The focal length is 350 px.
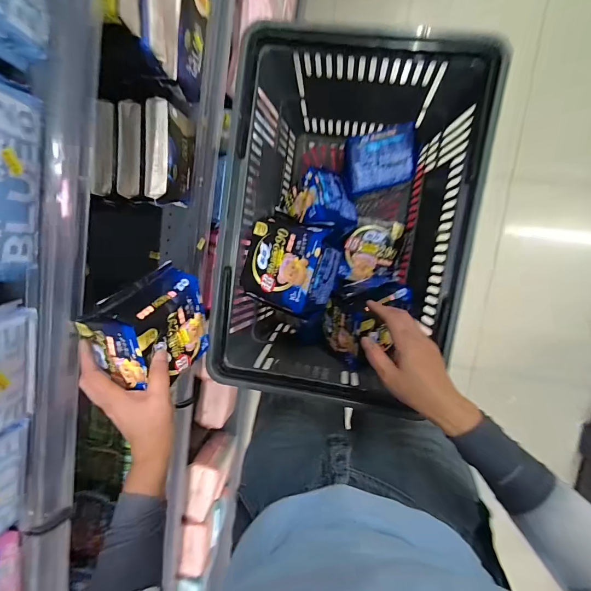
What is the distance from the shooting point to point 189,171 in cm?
62.0

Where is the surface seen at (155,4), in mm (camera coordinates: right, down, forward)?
(-184, -382, 455)

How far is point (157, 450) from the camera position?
375mm

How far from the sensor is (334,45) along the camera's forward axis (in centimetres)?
43.3

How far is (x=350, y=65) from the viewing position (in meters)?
0.458

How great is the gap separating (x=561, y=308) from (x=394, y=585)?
1192 mm

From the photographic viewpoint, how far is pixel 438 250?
1.582ft

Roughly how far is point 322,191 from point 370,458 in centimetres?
38.8

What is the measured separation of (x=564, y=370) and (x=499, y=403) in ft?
0.723

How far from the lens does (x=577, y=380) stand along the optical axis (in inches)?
41.58

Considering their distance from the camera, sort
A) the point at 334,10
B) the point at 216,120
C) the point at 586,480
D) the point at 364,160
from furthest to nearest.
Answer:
the point at 334,10
the point at 586,480
the point at 216,120
the point at 364,160

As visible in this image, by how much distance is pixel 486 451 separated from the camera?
338mm

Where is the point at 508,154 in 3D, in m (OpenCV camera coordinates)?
(0.623, -0.412, 1.014)

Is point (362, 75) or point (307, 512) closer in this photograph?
point (307, 512)

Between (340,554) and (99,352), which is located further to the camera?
(99,352)

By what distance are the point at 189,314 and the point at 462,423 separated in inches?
12.67

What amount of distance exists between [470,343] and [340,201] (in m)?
0.743

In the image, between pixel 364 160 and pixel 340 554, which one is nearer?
pixel 340 554

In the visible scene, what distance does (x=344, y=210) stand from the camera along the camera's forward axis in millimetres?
559

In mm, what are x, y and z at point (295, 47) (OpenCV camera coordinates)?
(0, -317, 443)

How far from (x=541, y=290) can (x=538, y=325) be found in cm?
12.1

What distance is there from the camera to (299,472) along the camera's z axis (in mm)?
442

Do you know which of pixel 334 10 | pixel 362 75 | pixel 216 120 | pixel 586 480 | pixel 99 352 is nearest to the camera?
pixel 99 352
